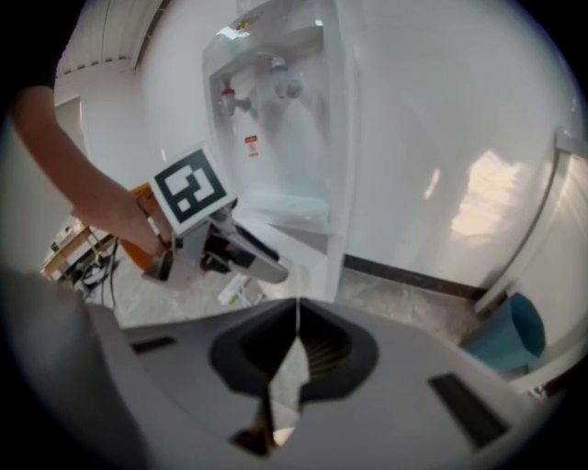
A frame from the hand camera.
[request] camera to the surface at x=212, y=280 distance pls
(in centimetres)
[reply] The surface at x=212, y=280 sits 66 cm from the camera.
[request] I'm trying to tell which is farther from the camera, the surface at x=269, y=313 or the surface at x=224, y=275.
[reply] Between the surface at x=269, y=313 and the surface at x=224, y=275, the greater distance from the camera belongs to the surface at x=224, y=275.
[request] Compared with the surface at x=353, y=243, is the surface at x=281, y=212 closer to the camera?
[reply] Yes
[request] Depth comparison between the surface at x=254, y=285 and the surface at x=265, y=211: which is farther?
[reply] Between the surface at x=254, y=285 and the surface at x=265, y=211, the more distant from the lens is the surface at x=254, y=285.
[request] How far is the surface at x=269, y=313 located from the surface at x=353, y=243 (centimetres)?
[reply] The distance separating the surface at x=269, y=313 and the surface at x=353, y=243 is roughly 57 cm.
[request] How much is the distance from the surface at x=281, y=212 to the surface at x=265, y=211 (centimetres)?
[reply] Straight-line distance, the surface at x=281, y=212 to the surface at x=265, y=211: 4 cm.
